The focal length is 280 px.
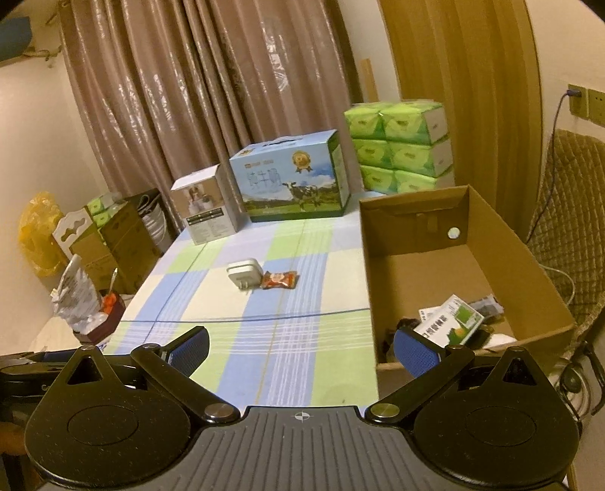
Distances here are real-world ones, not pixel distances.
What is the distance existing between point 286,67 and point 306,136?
876mm

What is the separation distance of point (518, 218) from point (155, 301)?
1.160 m

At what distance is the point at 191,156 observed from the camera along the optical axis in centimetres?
157.2

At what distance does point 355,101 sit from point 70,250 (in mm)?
1679

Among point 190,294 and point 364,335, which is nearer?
point 364,335

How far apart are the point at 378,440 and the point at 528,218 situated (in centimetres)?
110.7

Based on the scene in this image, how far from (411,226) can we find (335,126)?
1.167m

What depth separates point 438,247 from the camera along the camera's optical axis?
1.663 ft

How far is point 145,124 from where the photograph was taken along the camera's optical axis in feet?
4.564

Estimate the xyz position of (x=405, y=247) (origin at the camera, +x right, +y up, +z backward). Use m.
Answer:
(0.198, 0.027, -0.515)

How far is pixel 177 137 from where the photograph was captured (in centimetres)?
147.5

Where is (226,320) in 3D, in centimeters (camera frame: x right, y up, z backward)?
(-13.8, -10.8, -50.8)

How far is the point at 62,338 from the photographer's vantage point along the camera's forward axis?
40.99 inches

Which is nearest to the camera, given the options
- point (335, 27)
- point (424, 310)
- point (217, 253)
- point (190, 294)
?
point (424, 310)

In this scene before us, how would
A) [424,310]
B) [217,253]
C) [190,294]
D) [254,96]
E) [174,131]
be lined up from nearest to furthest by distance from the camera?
[424,310]
[190,294]
[217,253]
[254,96]
[174,131]

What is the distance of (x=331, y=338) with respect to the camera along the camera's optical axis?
421 mm

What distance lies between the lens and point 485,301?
1.156ft

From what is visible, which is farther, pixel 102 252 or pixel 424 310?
pixel 102 252

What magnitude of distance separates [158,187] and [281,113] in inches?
35.76

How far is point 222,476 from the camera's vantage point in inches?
1.49

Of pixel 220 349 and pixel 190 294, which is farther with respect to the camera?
pixel 190 294

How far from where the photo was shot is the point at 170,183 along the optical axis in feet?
5.310

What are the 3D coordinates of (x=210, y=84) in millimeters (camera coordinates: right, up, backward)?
(-490, 966, -1265)
